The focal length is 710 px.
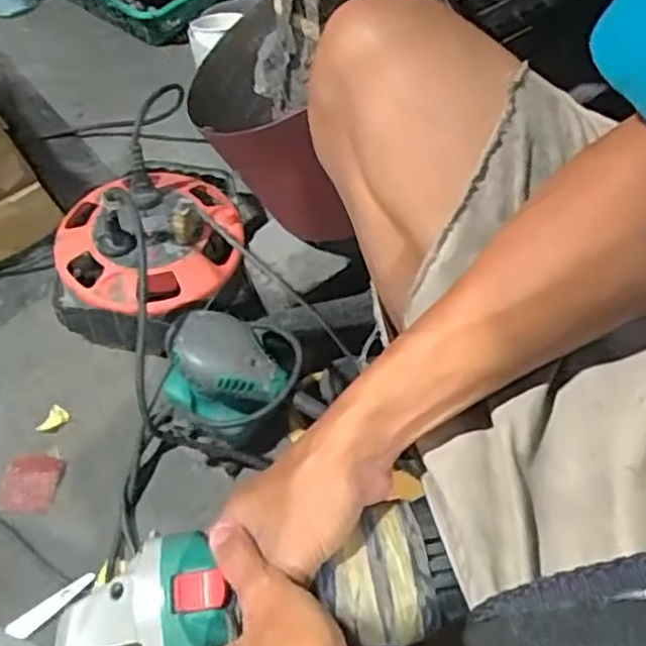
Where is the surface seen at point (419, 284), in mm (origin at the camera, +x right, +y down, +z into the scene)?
(57, -24, 423)

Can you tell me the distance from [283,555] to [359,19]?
0.303 metres

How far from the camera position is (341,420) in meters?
0.379

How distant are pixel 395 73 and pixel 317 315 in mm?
328

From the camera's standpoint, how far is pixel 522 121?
39.8 cm

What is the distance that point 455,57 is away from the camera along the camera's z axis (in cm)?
40.8

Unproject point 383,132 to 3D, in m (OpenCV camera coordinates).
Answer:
(0.035, -0.112, 0.411)

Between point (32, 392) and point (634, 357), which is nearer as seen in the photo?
point (634, 357)

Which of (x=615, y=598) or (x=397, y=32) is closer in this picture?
(x=615, y=598)

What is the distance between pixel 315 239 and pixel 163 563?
400 mm

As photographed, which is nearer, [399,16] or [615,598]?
[615,598]

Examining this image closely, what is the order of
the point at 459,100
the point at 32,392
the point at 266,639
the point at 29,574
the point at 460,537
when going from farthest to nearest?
the point at 32,392
the point at 29,574
the point at 459,100
the point at 460,537
the point at 266,639

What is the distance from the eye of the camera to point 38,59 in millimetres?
1127

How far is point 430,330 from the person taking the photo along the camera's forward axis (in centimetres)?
37.9

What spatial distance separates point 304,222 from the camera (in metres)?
0.687

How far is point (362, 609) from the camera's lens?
370 millimetres

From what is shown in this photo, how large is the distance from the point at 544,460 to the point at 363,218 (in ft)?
0.588

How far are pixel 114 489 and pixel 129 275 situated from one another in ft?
0.687

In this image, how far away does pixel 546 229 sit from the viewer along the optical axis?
0.356m

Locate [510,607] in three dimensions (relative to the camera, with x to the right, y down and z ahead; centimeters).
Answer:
(8.3, 12.6, 33.2)

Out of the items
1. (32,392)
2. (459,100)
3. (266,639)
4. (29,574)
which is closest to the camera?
(266,639)

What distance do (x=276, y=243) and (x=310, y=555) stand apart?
1.467 ft

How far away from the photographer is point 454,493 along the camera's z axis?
0.389 meters
